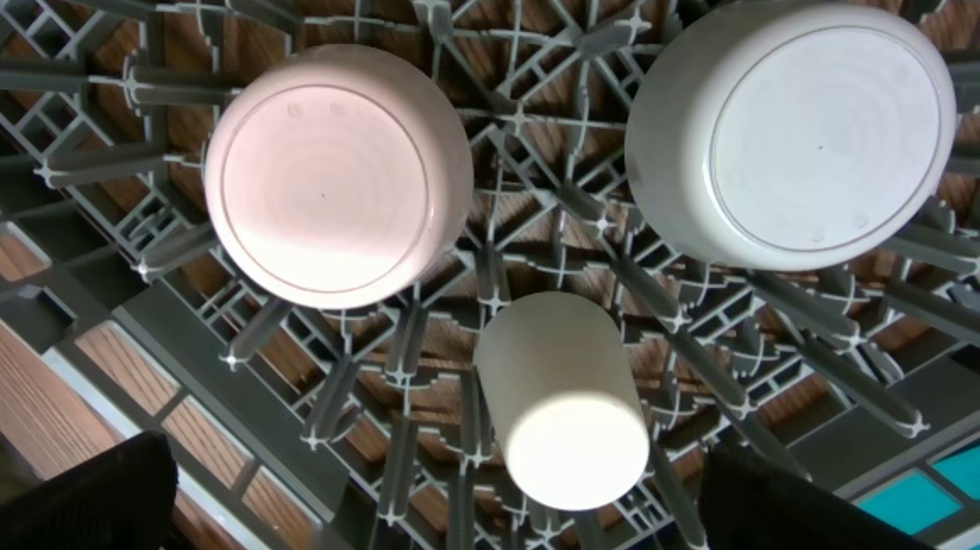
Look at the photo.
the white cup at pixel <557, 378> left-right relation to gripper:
right
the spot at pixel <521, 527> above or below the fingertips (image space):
below
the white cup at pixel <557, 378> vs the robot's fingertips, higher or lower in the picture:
higher
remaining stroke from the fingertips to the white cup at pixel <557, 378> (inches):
4
